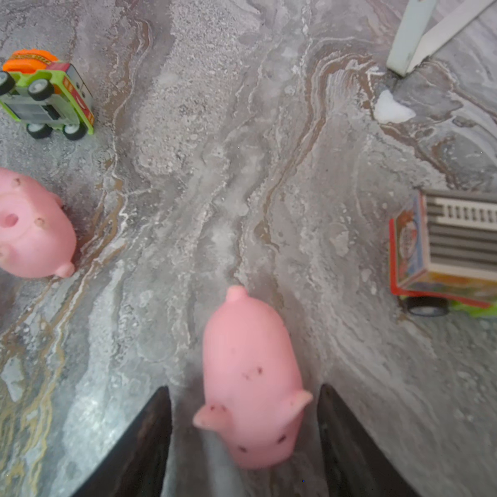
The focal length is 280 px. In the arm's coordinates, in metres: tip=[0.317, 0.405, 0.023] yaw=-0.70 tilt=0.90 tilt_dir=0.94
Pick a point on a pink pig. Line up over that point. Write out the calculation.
Pink pig: at (246, 341)
Spot straight below the gripper: (242, 403)
Gap right in the image ≈ 0.002 m
Gap up in the image ≈ 0.018 m
Image right, in the arm's axes = (cos(yaw), sin(yaw)) = (cos(-0.70), sin(-0.70)) = (0.765, -0.644)
Image up, in the arm's axes = (-sin(yaw), cos(yaw)) = (0.644, 0.765)
Move = gap right · image right + gap up · image up = 0.002 · (0.765, -0.644) + 0.018 · (0.644, 0.765) = (0.013, 0.012) m
Target = tip + move = (0.317, 0.405) + (0.013, 0.012) = (0.330, 0.417) m
Length of the move = √(0.013² + 0.012²) = 0.018 m
Lined up to begin with (within 0.02 m)? 0.018 < 0.02, so yes
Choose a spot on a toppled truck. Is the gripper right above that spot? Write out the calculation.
Toppled truck: at (43, 96)
Spot straight below the gripper: (242, 403)
Gap right in the image ≈ -0.095 m
Gap up in the image ≈ 0.120 m
Image right, in the arm's axes = (cos(yaw), sin(yaw)) = (cos(-0.70), sin(-0.70)) = (0.765, -0.644)
Image up, in the arm's axes = (-sin(yaw), cos(yaw)) = (0.644, 0.765)
Move = gap right · image right + gap up · image up = -0.095 · (0.765, -0.644) + 0.120 · (0.644, 0.765) = (0.005, 0.153) m
Target = tip + move = (0.317, 0.405) + (0.005, 0.153) = (0.322, 0.558) m
Length of the move = √(0.005² + 0.153²) = 0.153 m
Lined up (within 0.02 m)? 0.153 ≥ 0.02, so no
